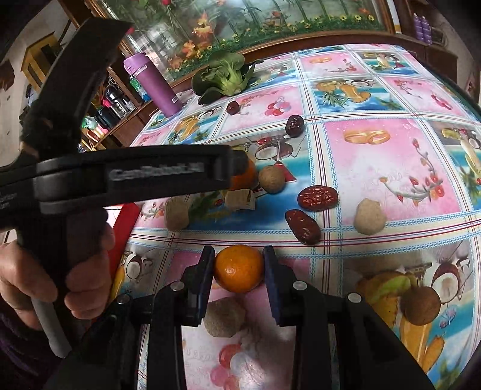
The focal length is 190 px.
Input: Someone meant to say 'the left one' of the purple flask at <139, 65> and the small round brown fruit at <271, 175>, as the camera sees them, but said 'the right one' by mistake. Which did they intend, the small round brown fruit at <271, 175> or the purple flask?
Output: the purple flask
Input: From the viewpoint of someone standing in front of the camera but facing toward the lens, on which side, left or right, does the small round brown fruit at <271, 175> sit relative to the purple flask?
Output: left
